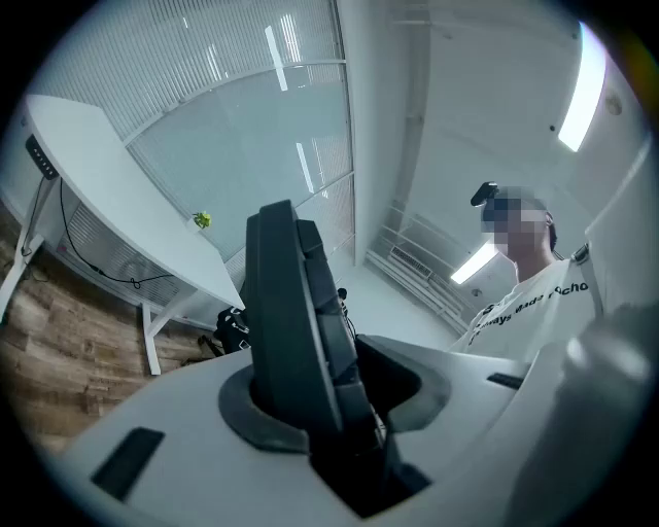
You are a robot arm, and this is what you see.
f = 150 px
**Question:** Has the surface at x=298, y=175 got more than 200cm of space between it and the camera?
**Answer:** Nope

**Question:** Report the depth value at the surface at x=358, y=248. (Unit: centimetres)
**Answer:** 284.3cm

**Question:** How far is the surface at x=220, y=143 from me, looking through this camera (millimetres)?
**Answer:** 668mm

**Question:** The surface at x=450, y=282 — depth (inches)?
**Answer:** 102.7in

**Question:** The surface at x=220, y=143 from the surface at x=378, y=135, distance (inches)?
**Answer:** 60.0in

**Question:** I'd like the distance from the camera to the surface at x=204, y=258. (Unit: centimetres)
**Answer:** 72.3cm

